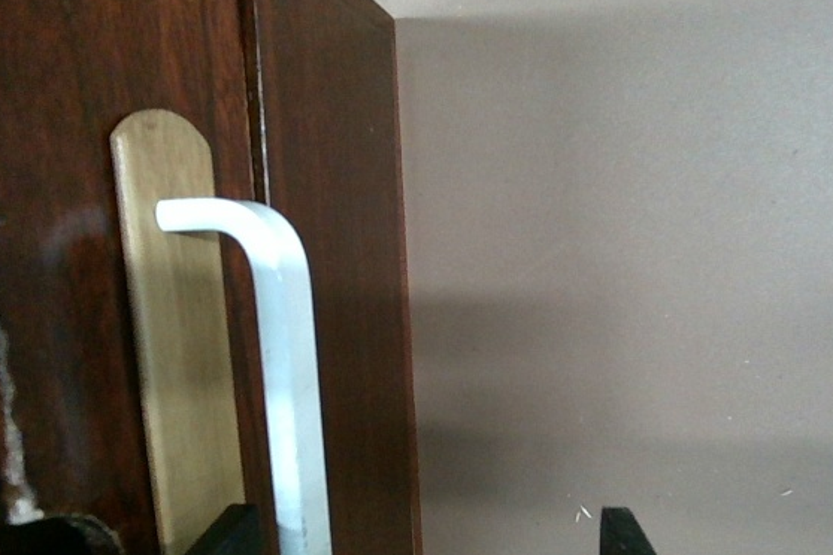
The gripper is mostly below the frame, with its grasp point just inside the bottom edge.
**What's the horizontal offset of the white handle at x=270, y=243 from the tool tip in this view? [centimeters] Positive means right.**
-3.2

